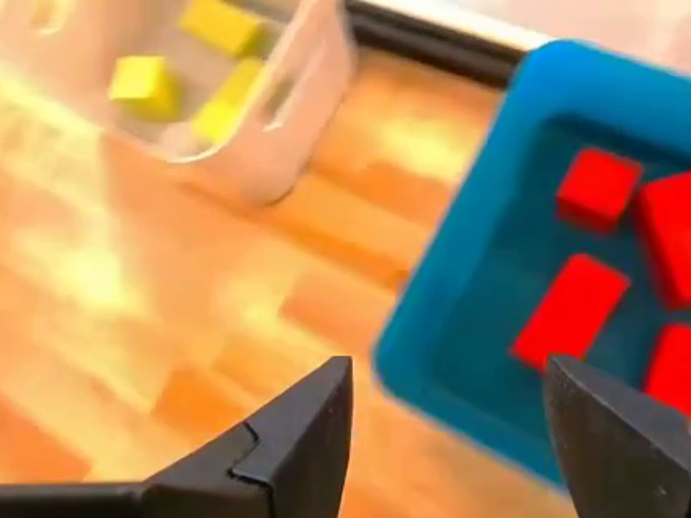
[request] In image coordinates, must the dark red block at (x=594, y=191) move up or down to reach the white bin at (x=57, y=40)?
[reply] Up
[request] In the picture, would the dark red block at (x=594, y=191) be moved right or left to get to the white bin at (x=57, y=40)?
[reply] Left
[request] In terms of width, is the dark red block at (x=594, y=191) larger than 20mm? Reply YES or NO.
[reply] YES
